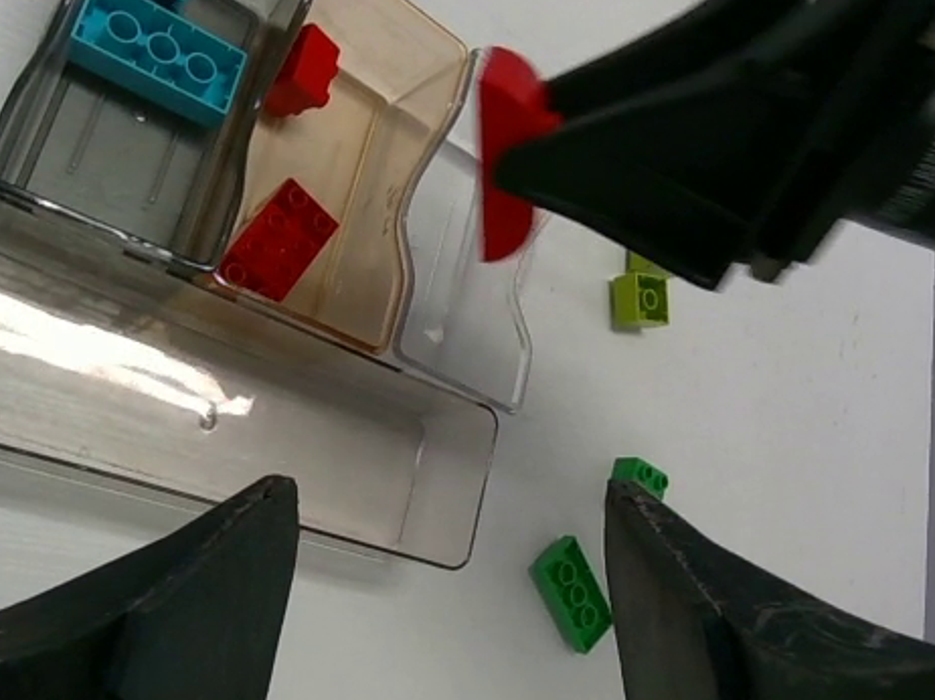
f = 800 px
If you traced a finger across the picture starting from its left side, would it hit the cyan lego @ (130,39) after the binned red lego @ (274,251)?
No

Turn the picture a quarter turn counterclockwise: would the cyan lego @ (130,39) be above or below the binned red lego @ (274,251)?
Below

